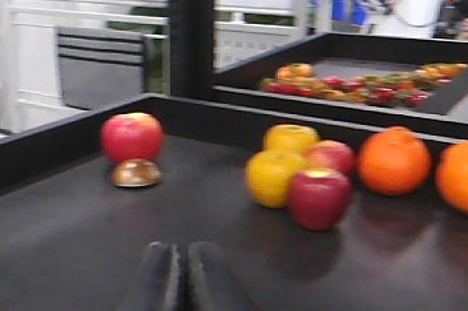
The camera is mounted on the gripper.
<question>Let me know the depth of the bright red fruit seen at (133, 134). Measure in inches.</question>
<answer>39.3 inches.</answer>
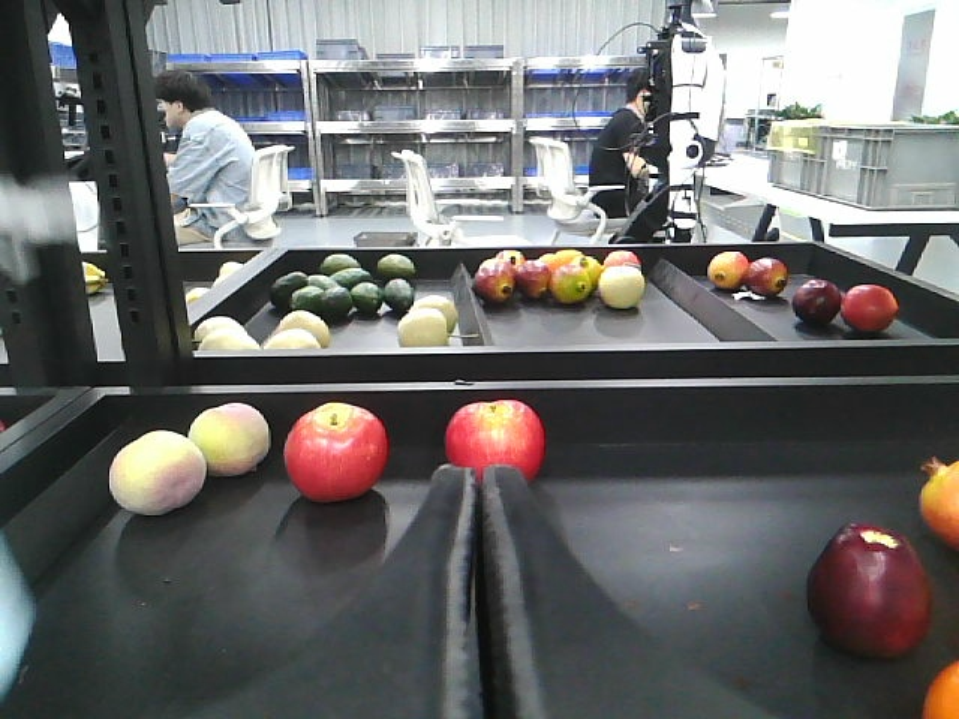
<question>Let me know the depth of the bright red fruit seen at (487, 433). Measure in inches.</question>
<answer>27.4 inches.</answer>
